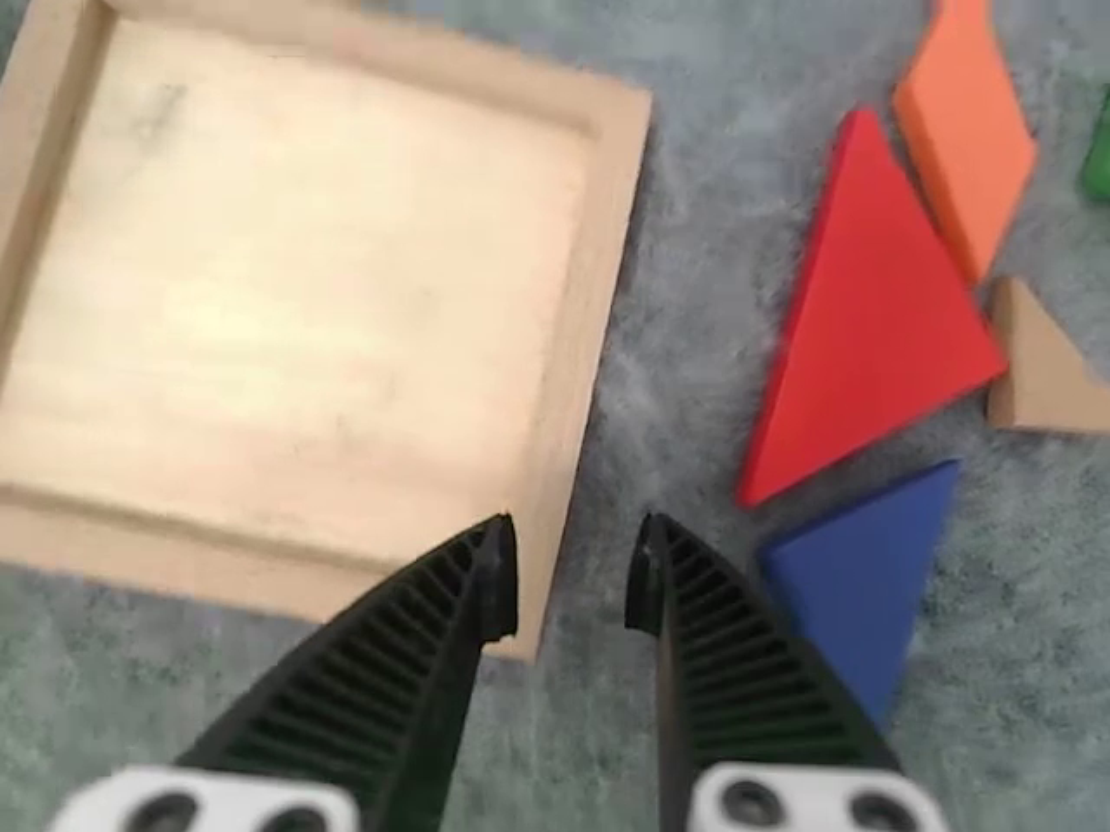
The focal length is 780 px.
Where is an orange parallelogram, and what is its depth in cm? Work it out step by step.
Pixel: (965, 130)
Edge pixels: (909, 157), (1025, 120)
Size in the image = sqrt((1025 - 909)**2 + (157 - 120)**2) = 122 px
Physical size ~ 2.9 cm
Depth = focal length * physical size / size in the image = 780 * 2.9 / 122 = 18.5 cm
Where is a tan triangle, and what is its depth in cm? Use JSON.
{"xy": [1041, 371], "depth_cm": 17.5}
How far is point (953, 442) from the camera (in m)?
0.18
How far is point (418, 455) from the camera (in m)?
0.16
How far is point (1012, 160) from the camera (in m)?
0.18
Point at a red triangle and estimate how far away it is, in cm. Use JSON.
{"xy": [866, 331], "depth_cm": 17.0}
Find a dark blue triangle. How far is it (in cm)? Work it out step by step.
Pixel: (859, 572)
Edge pixels: (758, 548), (921, 596)
Size in the image = sqrt((921 - 758)**2 + (596 - 548)**2) = 170 px
Physical size ~ 3.5 cm
Depth = focal length * physical size / size in the image = 780 * 3.5 / 170 = 16.1 cm
